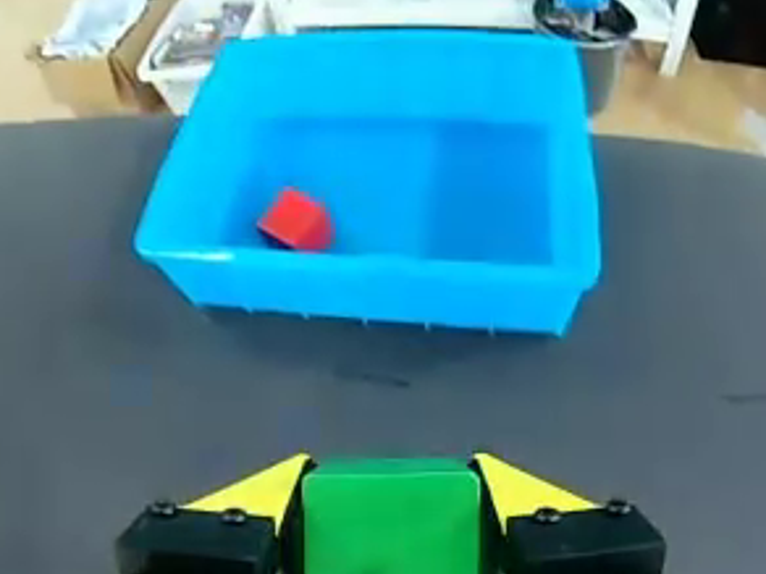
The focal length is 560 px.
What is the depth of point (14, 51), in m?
1.775
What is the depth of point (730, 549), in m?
0.219
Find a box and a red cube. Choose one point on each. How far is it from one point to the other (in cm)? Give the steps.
Box: at (371, 284), depth ≈ 25.7 cm
Red cube: at (295, 218), depth ≈ 30.3 cm
Difference across the image ≈ 5.8 cm
Depth difference = 30.3 - 25.7 = 4.6 cm
Total distance = √(difference across the image² + depth difference²) = √(5.8² + 4.6²) = 7.4 cm
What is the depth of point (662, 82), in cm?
139.3
